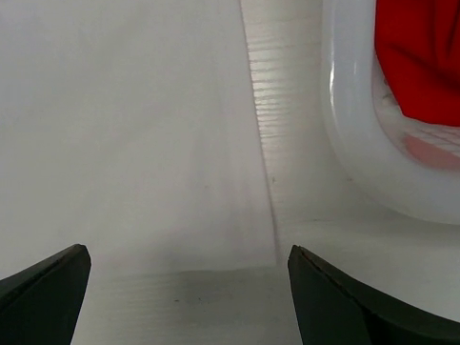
Q1. Compute the distance between the fingertips and the white cloth at (75, 111). Measure in inches.
A1. 4.8 inches

